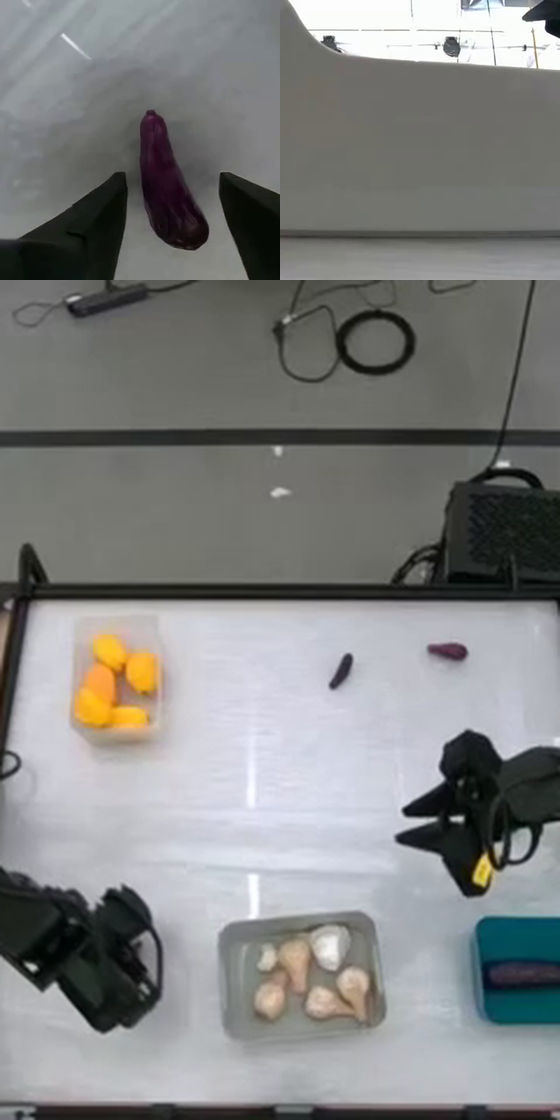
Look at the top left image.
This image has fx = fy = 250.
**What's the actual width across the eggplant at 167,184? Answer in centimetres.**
1.5cm wide.

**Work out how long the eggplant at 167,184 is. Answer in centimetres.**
4.6cm or so.

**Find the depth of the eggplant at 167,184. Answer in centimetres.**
Its depth is about 8.7cm.

